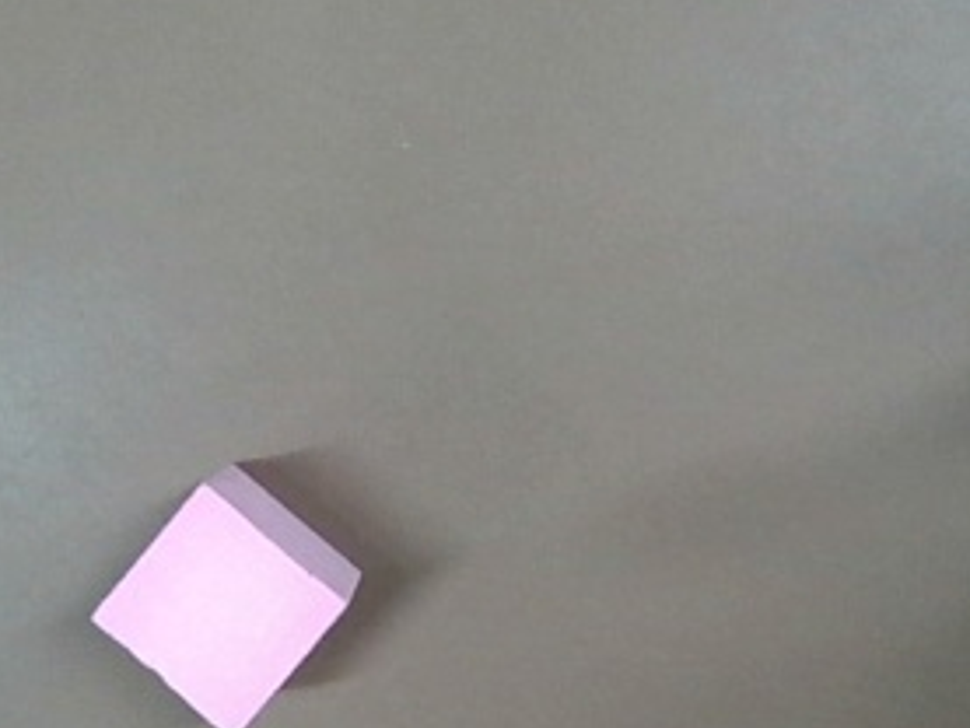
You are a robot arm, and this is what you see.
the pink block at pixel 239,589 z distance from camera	44 cm
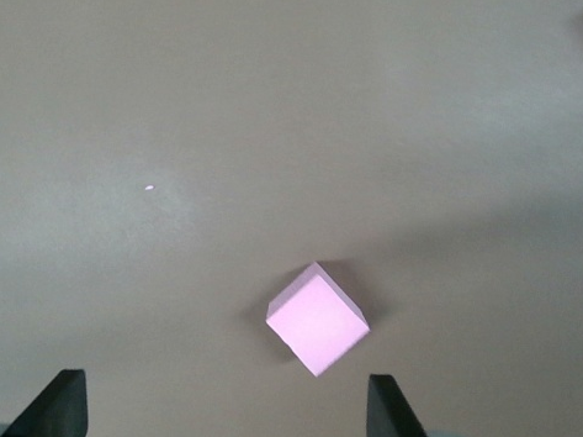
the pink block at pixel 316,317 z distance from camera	39 cm
